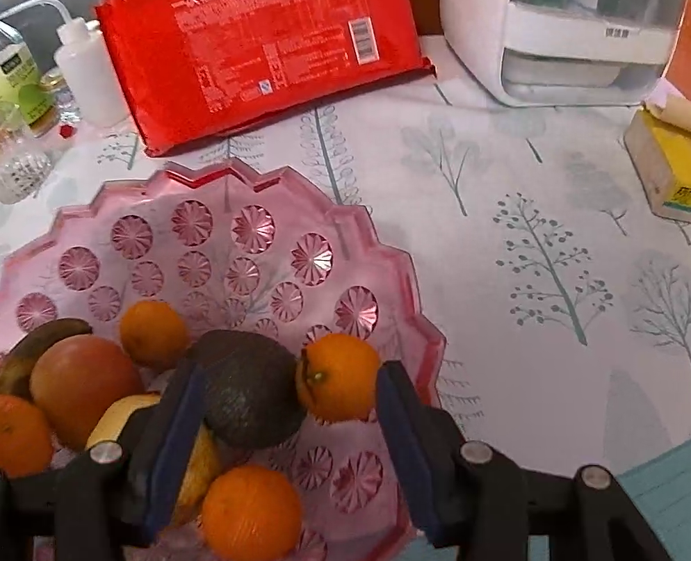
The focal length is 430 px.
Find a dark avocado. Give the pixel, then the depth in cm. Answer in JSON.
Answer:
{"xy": [254, 400], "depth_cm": 18.2}

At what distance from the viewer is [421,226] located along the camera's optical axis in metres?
0.301

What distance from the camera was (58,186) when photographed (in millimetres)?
351

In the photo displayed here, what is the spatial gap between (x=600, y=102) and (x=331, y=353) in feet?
1.371

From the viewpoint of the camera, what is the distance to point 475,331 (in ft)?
0.839

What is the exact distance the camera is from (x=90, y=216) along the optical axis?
241mm

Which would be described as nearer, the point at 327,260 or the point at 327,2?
the point at 327,260

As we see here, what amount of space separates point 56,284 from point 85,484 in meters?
0.224

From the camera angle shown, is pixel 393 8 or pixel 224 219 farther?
pixel 393 8

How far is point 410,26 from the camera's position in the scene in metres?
0.355

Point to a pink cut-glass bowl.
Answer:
[261,192]

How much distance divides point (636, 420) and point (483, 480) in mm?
222

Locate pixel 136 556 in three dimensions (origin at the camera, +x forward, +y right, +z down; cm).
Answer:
(16.1, -9.9, 14.2)

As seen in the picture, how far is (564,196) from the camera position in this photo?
0.313 meters

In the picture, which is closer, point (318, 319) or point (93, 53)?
point (318, 319)

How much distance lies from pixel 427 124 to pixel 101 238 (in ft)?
0.946

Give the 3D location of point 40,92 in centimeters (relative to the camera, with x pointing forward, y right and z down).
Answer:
(37.6, -36.1, -22.6)

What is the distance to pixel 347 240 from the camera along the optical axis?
8.78 inches

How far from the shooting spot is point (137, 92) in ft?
0.986
